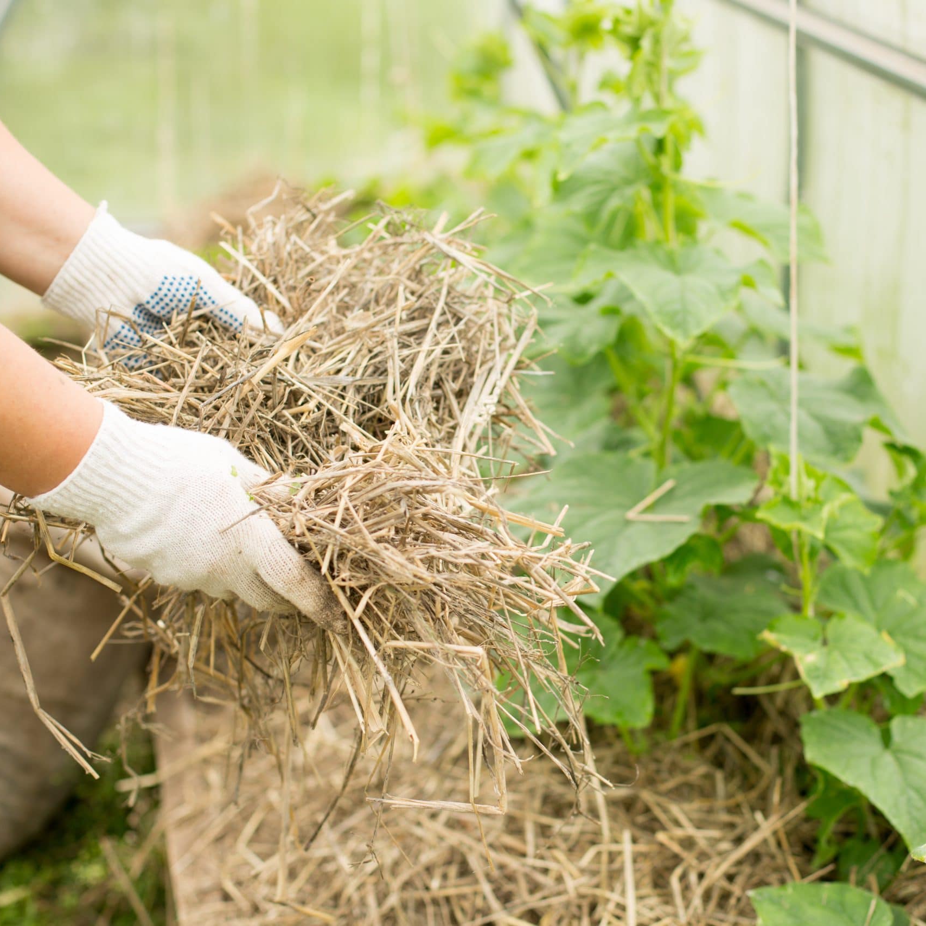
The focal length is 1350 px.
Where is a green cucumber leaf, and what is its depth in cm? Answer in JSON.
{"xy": [622, 495], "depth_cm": 111.4}
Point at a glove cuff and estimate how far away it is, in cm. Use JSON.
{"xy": [108, 471], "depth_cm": 77.7}
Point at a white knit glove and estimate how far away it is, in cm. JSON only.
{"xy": [189, 517], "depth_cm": 78.9}
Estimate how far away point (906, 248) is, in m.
1.329
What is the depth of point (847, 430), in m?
1.121
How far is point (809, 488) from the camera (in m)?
1.030
